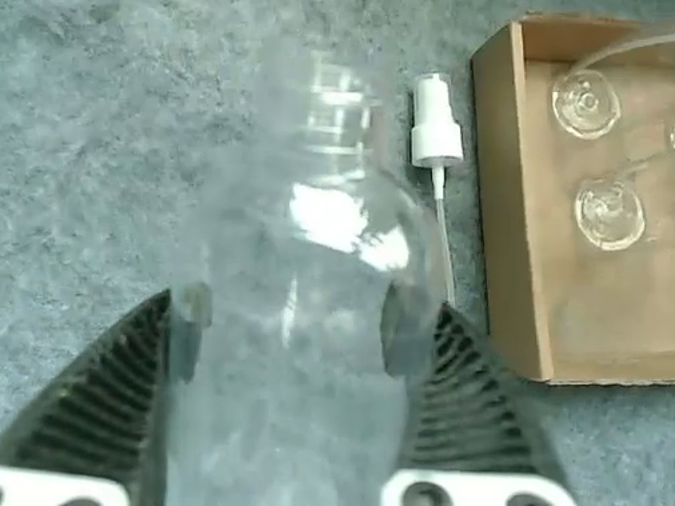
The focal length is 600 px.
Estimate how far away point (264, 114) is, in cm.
28.0
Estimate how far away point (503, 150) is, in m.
0.265
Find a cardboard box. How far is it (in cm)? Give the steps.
Location: (498, 212)
Edges: (582, 15), (582, 383)
Span in pixels = 383 − 15 = 368 px
Physical span ≈ 15.8 cm
Depth = focal length × physical span / span in pixels = 600 × 15.8 / 368 = 25.8 cm
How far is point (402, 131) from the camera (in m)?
0.288
